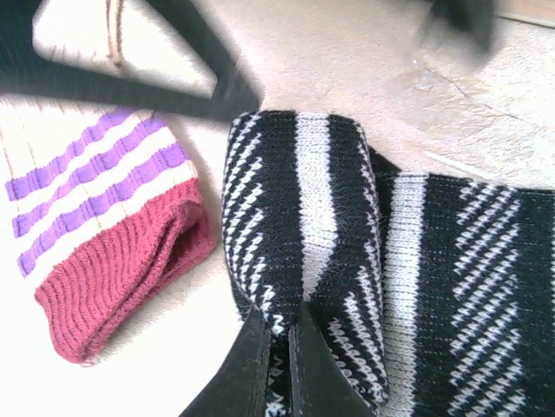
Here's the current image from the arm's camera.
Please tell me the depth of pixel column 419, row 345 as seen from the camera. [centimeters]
9.3
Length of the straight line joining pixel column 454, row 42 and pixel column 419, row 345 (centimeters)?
13.1
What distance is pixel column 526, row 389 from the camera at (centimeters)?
8.5
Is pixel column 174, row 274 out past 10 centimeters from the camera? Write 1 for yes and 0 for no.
1
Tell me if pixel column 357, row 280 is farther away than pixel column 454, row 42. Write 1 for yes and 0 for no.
0
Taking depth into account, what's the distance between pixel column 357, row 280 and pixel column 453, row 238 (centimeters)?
3.7
